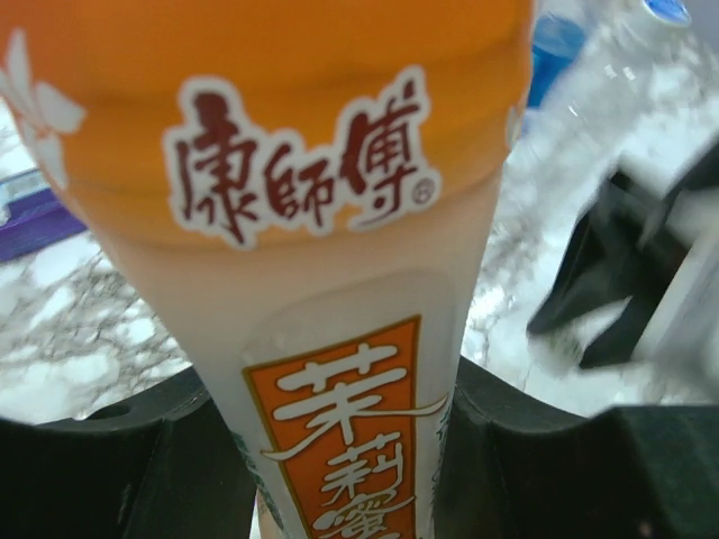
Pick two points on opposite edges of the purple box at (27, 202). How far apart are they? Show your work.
Real size ≈ 6.1 cm
Endpoints: (17, 174), (44, 246)
Size in pixels = √((44 − 17)² + (246 − 174)²) = 77 px
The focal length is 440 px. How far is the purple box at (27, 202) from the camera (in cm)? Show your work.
Depth = focal length × real size / size in pixels = 440 × 6.1 / 77 = 34.9 cm
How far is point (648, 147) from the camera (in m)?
0.51
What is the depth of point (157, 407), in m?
0.08
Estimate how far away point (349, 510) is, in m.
0.09
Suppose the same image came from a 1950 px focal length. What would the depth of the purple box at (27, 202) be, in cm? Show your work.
Depth = focal length × real size / size in pixels = 1950 × 6.1 / 77 = 154.5 cm
